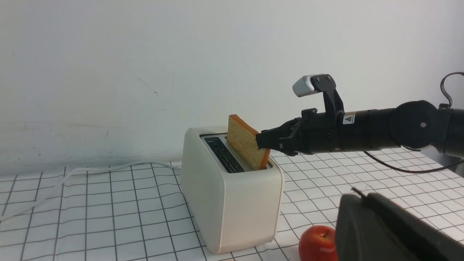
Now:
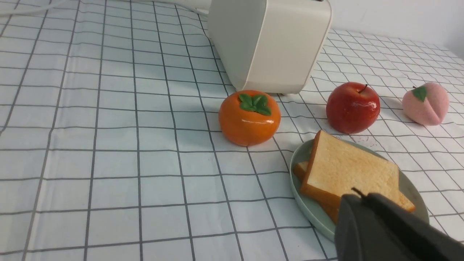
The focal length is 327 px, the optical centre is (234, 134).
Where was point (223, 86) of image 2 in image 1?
[201, 249]
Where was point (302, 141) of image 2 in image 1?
out of view
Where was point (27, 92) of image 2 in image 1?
out of view
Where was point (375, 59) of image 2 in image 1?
[339, 175]
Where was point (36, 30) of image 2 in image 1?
[24, 231]
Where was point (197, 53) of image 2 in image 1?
[174, 215]
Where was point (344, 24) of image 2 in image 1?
hidden
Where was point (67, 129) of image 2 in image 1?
out of view
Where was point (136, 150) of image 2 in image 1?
out of view
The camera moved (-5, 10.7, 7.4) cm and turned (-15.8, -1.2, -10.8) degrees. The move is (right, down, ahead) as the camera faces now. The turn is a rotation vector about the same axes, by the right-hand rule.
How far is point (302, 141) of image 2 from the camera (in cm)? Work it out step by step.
In image 1: out of view, so can't triangulate
Depth by eye ≈ 50.0 cm
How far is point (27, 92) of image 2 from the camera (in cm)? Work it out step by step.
In image 1: out of view, so can't triangulate
Depth by eye ≈ 42.5 cm
